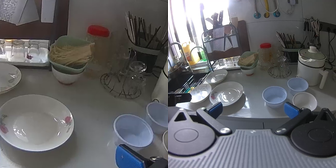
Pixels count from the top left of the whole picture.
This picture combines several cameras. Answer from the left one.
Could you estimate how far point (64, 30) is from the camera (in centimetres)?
75.3

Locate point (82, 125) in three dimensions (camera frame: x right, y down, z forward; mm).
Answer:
(-5, 118, 543)

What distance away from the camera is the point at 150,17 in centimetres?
82.9

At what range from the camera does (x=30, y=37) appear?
2.259 feet

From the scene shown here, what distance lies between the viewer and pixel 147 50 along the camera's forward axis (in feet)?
2.607

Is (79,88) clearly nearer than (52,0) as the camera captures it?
No

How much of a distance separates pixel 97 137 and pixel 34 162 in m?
0.189

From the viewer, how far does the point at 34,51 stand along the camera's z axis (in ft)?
2.459

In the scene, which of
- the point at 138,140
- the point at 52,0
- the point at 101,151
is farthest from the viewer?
the point at 52,0

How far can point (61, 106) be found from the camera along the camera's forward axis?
539 millimetres

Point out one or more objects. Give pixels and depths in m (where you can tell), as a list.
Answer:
- wire glass stand [125, 82]
- rose-patterned plate [35, 122]: 0.505 m

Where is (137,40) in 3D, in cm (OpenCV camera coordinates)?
(23.0, -18.8, 78.8)

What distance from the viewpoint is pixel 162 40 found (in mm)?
868

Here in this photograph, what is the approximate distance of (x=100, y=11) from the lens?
79.0 cm

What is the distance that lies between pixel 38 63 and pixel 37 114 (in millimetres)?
266

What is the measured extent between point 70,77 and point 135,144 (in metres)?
0.302

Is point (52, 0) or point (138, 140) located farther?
point (52, 0)

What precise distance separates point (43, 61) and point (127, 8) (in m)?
0.439
